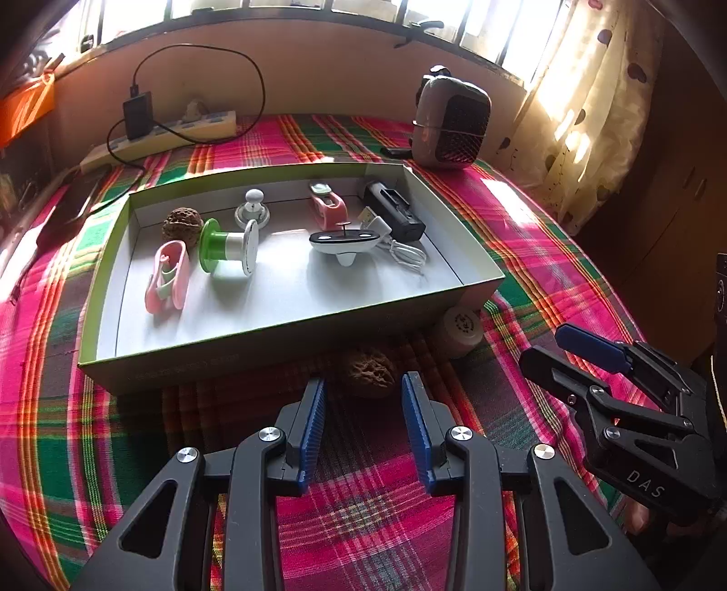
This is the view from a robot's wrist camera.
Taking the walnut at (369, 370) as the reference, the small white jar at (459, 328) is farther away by 3 cm.
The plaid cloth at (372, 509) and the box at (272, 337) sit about 9 cm from each other.
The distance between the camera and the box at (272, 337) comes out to 11 cm.
